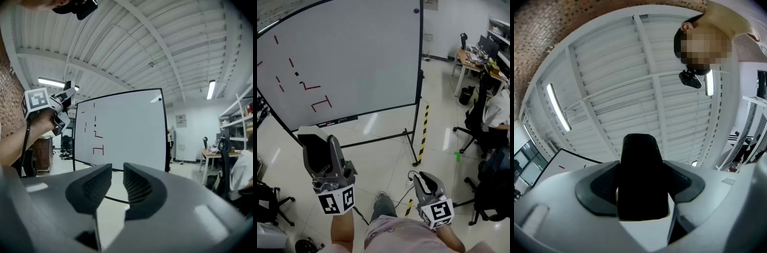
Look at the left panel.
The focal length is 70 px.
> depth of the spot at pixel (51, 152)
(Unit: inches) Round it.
72 inches
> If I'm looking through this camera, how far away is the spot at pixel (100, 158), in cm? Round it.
80 centimetres
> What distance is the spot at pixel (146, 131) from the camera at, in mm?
731 millimetres
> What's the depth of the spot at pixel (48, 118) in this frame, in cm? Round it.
16 centimetres
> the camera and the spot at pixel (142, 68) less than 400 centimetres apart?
yes
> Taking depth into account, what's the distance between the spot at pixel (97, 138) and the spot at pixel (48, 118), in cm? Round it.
71 centimetres
